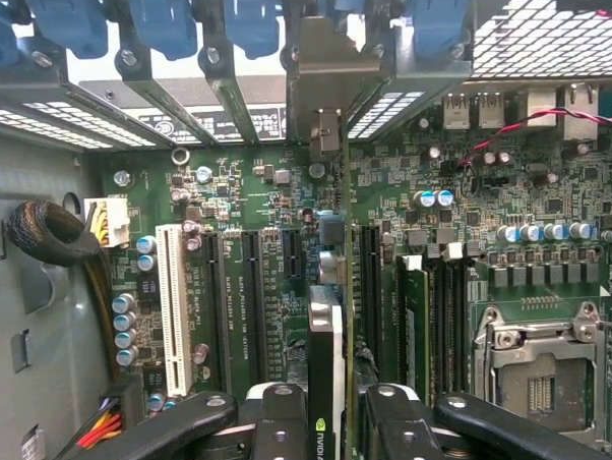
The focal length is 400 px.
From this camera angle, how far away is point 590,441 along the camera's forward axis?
22.3 cm

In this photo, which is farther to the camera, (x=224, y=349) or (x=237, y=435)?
(x=224, y=349)

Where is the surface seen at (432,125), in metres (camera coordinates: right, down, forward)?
(0.065, -0.053, 0.204)

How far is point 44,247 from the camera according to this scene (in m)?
0.143

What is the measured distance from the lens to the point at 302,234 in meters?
0.211

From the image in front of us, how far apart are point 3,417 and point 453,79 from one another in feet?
0.598

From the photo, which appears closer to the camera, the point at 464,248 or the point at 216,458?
the point at 216,458

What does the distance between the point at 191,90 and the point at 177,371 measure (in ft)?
0.474

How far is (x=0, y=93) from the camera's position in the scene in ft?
0.330

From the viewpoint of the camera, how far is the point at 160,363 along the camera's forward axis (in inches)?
8.26

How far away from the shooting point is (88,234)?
0.551ft

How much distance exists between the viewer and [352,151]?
0.689 feet

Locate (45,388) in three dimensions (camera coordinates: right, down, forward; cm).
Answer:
(-10.7, 6.5, 16.1)

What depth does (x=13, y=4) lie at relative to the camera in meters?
0.090

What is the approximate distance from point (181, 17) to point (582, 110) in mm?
184

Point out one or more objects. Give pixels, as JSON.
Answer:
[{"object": "gpu", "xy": [326, 333]}]

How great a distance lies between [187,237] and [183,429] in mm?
130

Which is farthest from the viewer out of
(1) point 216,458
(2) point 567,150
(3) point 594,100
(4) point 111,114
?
(2) point 567,150
